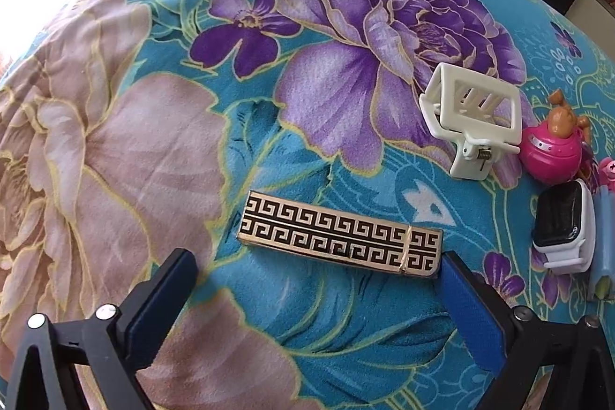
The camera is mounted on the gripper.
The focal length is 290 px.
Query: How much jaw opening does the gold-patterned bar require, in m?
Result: 0.020 m
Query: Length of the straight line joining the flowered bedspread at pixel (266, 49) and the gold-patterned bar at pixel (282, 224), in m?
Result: 0.102 m
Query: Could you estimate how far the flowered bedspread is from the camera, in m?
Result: 0.155 m
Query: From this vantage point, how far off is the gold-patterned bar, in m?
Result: 0.109 m
